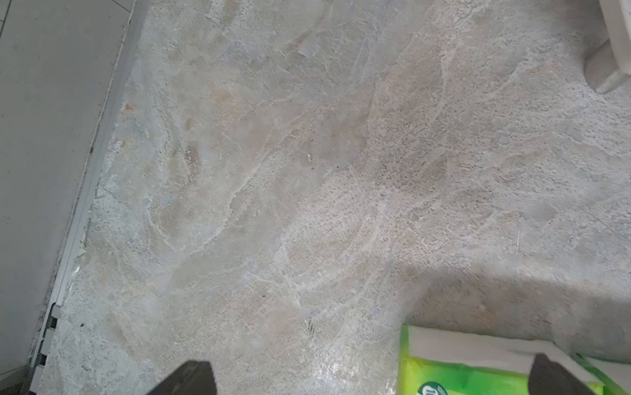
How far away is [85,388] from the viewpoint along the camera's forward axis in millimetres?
303

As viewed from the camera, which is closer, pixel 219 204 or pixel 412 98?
pixel 412 98

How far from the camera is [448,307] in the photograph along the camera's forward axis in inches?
8.85

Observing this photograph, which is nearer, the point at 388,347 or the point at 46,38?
the point at 388,347

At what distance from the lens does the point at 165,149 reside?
293 millimetres

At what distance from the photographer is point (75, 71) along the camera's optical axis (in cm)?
32.9

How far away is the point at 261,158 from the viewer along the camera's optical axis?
26.9 cm

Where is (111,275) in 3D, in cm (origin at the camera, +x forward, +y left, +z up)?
(30.2, 15.3, -5.4)

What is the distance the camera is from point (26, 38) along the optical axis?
11.69 inches

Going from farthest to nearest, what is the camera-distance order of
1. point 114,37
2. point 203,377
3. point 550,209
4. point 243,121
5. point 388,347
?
point 114,37
point 243,121
point 388,347
point 550,209
point 203,377

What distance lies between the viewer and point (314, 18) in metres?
0.261

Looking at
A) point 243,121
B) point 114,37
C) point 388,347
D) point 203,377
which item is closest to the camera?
point 203,377

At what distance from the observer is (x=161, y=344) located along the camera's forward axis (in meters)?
0.287

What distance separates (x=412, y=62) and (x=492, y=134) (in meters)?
0.075

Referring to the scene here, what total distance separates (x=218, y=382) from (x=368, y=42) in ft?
0.838

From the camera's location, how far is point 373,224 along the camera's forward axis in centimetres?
24.2

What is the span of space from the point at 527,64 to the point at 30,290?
1.450ft

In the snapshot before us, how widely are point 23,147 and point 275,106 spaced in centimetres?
20.6

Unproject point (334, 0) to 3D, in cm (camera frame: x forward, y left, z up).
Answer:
(25.6, -1.6, 14.0)

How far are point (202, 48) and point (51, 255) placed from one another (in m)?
0.223

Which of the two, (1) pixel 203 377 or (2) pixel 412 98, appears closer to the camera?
(1) pixel 203 377

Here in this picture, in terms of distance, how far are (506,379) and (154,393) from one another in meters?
0.151

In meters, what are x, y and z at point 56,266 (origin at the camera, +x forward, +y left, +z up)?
(0.360, 0.227, -0.056)
